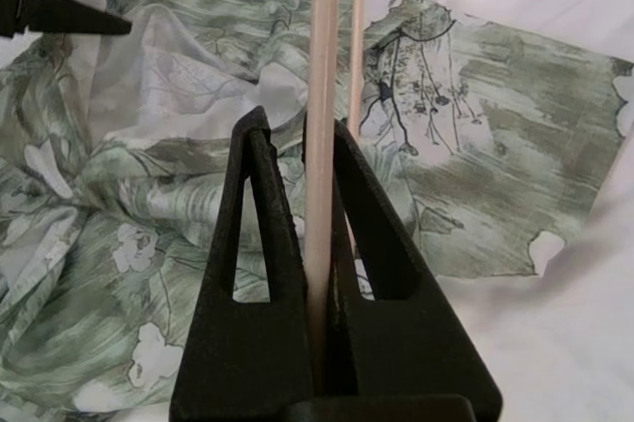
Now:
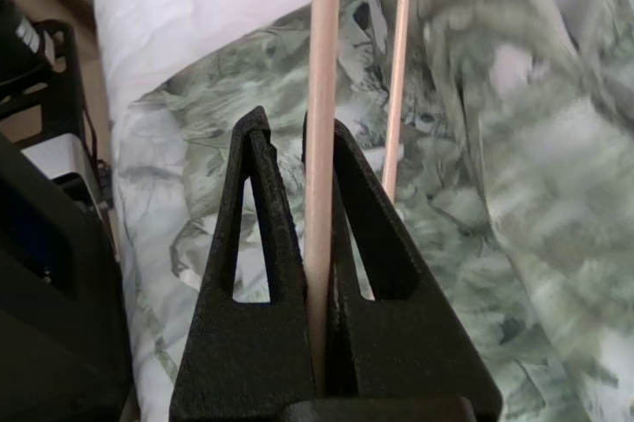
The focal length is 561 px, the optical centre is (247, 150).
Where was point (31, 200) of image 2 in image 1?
out of view
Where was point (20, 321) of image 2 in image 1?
out of view
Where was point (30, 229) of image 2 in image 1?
out of view
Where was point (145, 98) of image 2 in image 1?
out of view
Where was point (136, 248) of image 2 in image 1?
out of view
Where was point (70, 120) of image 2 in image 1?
out of view
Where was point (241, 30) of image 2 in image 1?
out of view
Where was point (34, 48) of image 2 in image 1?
out of view
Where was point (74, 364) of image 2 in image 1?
out of view
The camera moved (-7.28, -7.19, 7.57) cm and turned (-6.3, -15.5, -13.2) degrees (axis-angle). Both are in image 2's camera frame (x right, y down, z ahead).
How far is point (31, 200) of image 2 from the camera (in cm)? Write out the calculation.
Same point in image 1: out of view, so can't triangulate
Estimated depth ≈ 43.4 cm
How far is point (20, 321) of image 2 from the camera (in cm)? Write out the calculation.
Same point in image 1: out of view, so can't triangulate
Estimated depth ≈ 35.2 cm
